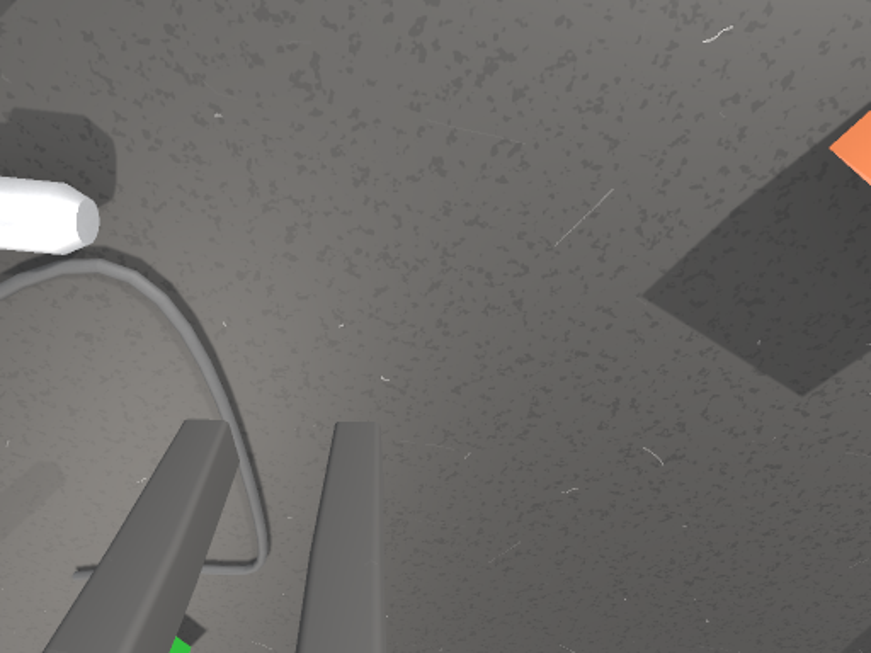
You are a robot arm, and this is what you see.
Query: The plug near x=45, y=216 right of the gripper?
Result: nope
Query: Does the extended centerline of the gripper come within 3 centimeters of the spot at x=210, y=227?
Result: nope
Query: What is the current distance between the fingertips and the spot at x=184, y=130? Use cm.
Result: 11.5
